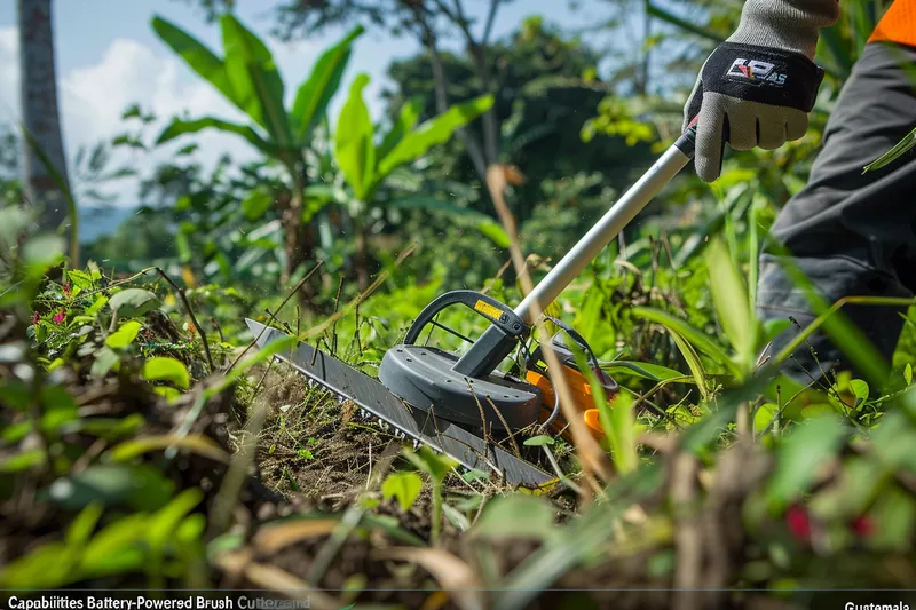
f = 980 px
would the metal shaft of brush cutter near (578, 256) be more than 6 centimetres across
no

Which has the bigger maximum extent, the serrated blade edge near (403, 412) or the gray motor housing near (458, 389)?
serrated blade edge

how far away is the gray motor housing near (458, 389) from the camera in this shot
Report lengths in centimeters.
131

